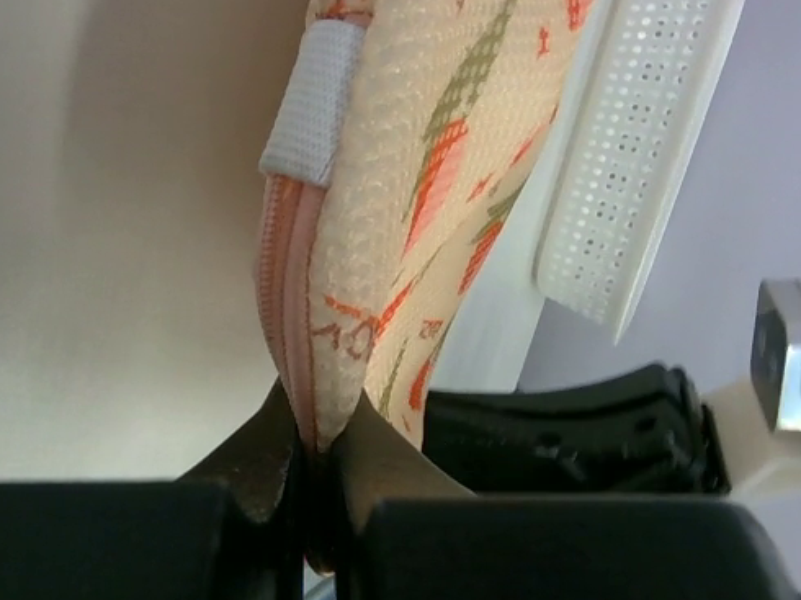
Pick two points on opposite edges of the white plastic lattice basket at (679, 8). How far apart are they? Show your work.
Real span ≈ 9.3 cm
Edges: (584, 101), (695, 139)
Span in the image = sqrt((695 - 584)^2 + (139 - 101)^2) = 117 px
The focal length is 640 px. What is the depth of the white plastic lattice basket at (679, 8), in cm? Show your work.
Depth = focal length * real span / span in the image = 640 * 9.3 / 117 = 50.9 cm
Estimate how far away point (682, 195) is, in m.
0.703
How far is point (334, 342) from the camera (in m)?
0.097
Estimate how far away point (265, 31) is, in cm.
18.1
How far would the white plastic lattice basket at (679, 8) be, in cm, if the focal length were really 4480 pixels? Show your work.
Depth = focal length * real span / span in the image = 4480 * 9.3 / 117 = 356.1 cm
